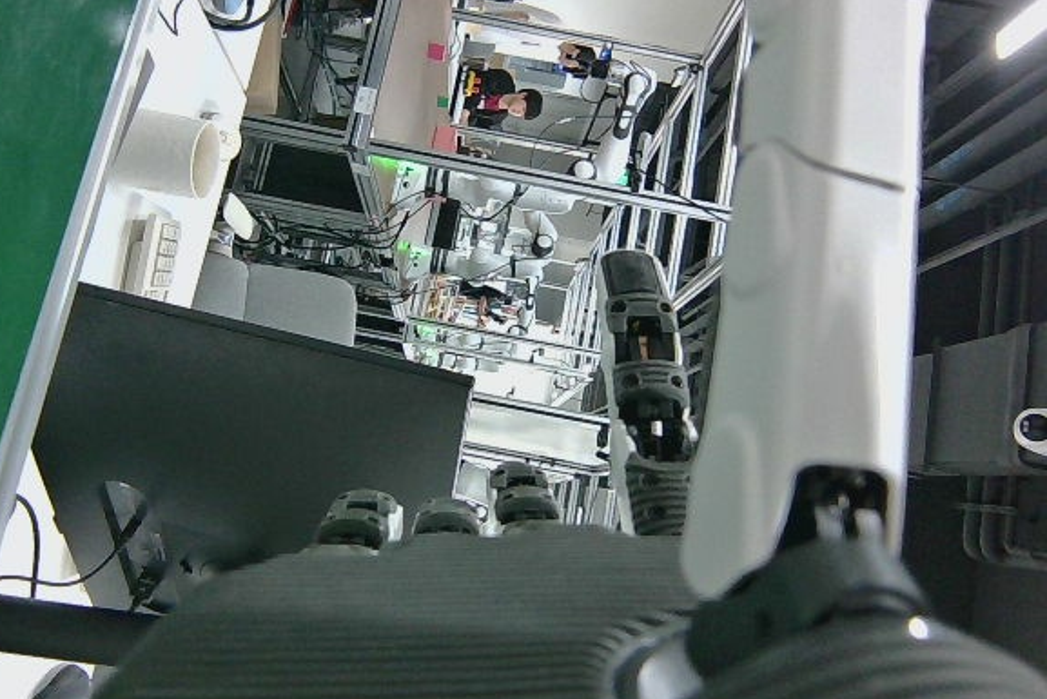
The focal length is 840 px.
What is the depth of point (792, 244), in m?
0.092
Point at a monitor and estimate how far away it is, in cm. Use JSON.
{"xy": [209, 429], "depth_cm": 57.3}
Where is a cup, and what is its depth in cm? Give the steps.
Location: (169, 153)
Edge pixels: (162, 192), (177, 115)
Size in pixels = √((177 - 162)² + (192 - 115)²) = 78 px
Real size ≈ 8.0 cm
Depth = focal length × real size / size in pixels = 840 × 8.0 / 78 = 86.2 cm
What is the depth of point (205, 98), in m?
1.112
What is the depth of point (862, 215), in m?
0.091
